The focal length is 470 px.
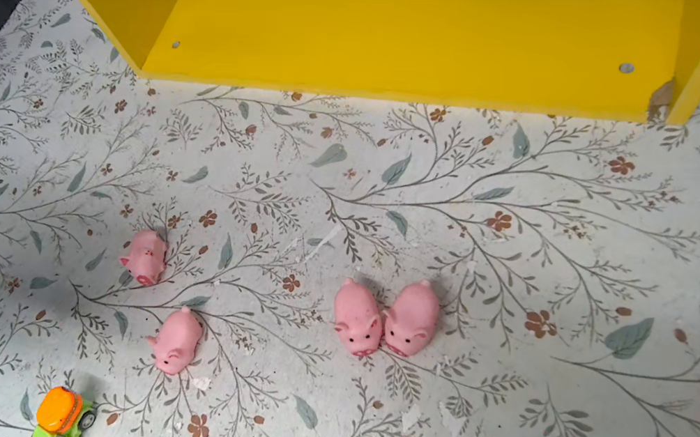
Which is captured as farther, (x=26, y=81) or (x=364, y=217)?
(x=26, y=81)

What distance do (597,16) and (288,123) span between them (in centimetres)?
26.3

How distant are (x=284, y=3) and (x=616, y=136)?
0.331 m

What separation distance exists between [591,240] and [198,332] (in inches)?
11.43

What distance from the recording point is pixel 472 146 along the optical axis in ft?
1.290

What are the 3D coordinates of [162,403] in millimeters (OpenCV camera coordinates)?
(-148, 135, 343)

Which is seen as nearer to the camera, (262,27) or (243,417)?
(243,417)

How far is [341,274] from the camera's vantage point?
0.364 metres

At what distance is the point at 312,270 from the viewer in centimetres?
37.1

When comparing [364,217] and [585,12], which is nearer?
[364,217]

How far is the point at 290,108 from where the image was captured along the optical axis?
453 millimetres

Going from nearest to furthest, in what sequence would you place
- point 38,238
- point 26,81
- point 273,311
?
point 273,311 → point 38,238 → point 26,81

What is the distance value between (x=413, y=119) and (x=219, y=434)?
28.5 centimetres

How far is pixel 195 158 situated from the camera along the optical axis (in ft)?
1.480

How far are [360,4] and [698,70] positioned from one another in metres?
0.279

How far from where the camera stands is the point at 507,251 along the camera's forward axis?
34.6 cm

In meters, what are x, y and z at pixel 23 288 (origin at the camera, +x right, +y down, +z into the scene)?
(-0.319, 0.064, 0.423)

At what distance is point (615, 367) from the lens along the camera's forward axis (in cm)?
29.9

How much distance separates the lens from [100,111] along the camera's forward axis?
1.679ft

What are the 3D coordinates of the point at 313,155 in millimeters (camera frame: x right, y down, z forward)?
(-36, -51, 422)

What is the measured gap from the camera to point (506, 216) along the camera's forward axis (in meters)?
0.359

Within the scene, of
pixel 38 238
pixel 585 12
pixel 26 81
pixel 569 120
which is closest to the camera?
pixel 569 120

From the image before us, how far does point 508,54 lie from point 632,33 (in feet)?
0.284
